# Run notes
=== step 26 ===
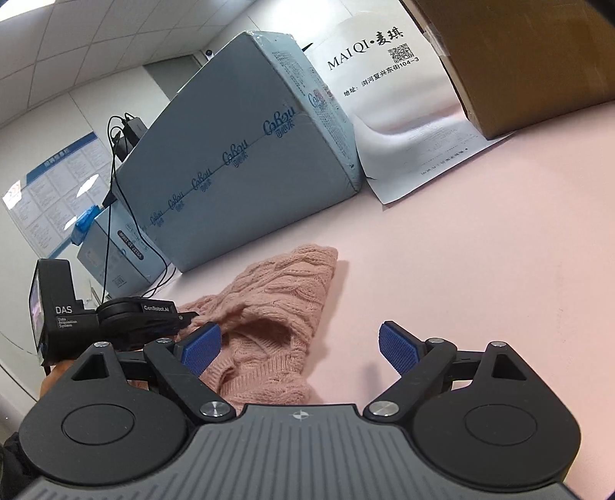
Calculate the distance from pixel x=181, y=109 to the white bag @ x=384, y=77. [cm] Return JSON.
{"result_cm": 37.9}
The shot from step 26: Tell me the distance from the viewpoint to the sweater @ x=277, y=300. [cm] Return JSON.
{"result_cm": 22.8}
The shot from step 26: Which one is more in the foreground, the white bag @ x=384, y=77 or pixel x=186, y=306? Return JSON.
{"result": "pixel x=186, y=306"}
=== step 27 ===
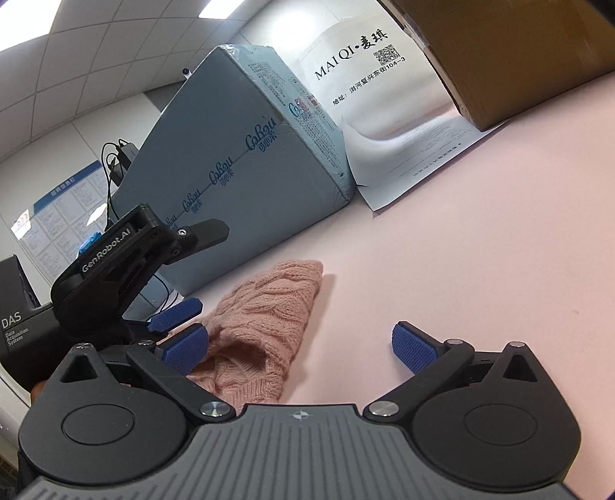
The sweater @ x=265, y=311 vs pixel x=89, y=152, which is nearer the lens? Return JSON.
{"result": "sweater @ x=265, y=311"}
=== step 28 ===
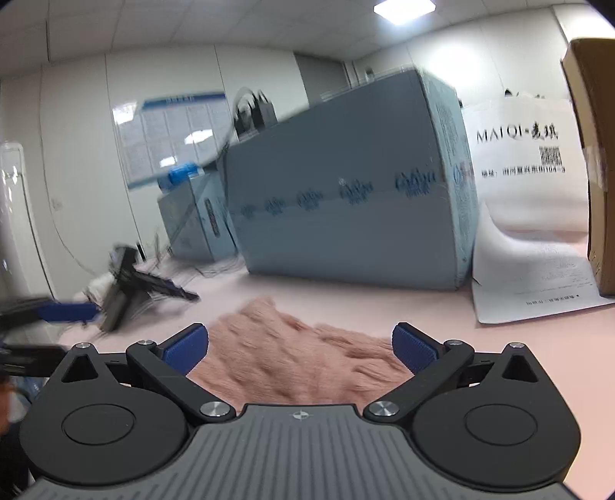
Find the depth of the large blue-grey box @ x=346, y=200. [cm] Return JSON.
{"result_cm": 39.8}
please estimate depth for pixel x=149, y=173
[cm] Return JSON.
{"result_cm": 218.7}
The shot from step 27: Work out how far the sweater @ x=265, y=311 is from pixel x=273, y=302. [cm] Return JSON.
{"result_cm": 1.0}
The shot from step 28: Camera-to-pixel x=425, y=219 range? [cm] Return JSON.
{"result_cm": 32.5}
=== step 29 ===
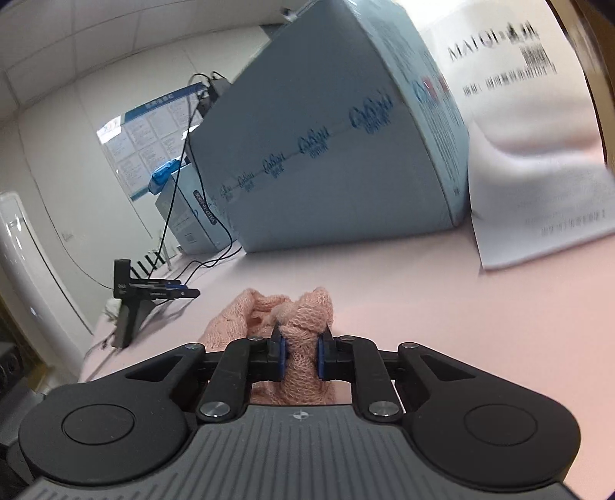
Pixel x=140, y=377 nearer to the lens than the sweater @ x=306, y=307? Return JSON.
{"result": true}
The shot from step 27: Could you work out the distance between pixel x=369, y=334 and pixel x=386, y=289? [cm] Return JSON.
{"result_cm": 3.9}
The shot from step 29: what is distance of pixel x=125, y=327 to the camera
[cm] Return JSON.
{"result_cm": 50.0}
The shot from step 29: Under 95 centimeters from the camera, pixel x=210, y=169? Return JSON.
{"result": true}
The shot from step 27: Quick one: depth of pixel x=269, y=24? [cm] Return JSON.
{"result_cm": 308.1}
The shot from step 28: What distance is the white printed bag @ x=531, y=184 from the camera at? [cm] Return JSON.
{"result_cm": 36.9}
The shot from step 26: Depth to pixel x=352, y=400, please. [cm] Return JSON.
{"result_cm": 15.7}
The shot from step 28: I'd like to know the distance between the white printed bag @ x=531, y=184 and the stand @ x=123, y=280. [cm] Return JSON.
{"result_cm": 77.2}
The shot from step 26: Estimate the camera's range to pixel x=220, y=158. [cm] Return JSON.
{"result_cm": 41.6}
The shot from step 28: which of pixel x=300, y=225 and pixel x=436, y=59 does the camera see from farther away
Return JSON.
{"result": "pixel x=436, y=59"}
